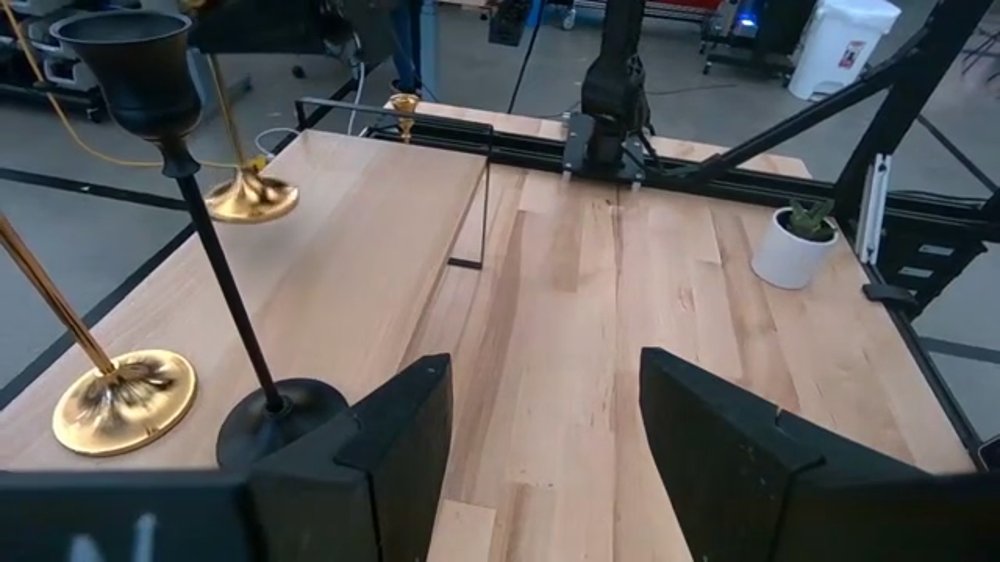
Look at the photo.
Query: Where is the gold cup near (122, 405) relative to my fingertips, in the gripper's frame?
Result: 21.4 cm left, 9.6 cm down and 13.2 cm forward.
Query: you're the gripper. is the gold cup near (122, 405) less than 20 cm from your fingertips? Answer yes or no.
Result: No.
